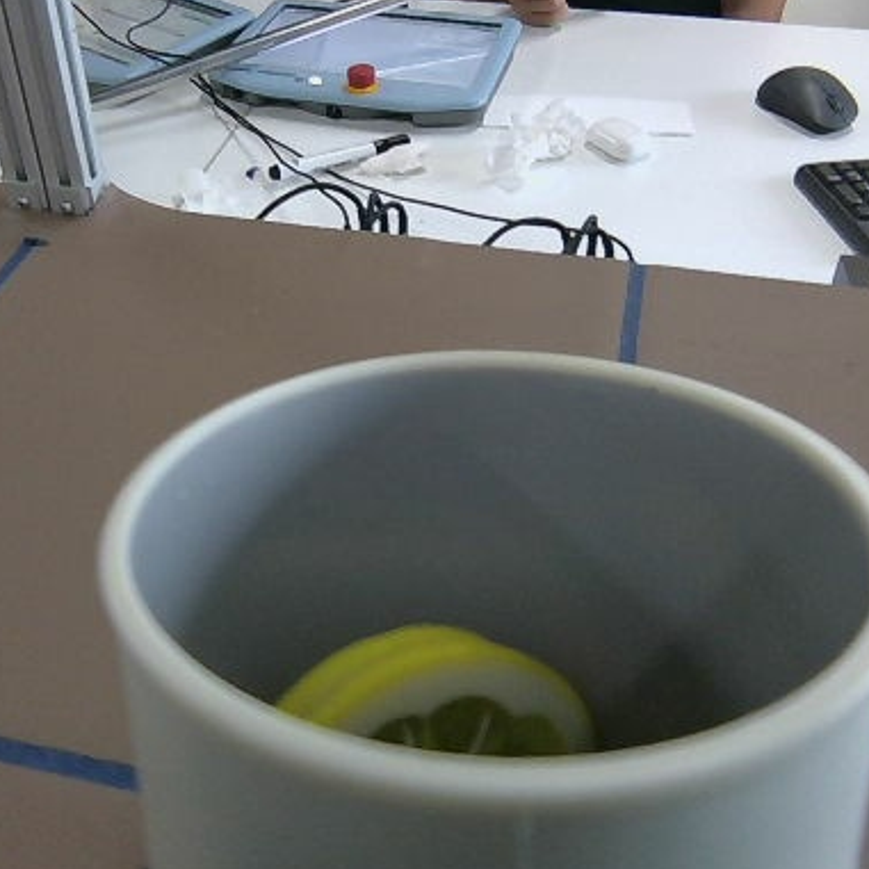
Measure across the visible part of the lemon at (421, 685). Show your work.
Physical size ~ 5.1 cm
Edge pixels: (308, 671), (584, 706)
Size in pixels = sqrt((584 - 308)**2 + (706 - 671)**2) = 278 px
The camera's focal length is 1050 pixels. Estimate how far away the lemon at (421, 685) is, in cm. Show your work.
Depth = focal length * physical size / size in pixels = 1050 * 5.1 / 278 = 19.3 cm
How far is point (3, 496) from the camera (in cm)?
53.4
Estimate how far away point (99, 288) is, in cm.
67.4
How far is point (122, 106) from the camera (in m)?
1.078
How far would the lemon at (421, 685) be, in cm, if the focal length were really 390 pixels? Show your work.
Depth = focal length * physical size / size in pixels = 390 * 5.1 / 278 = 7.2 cm
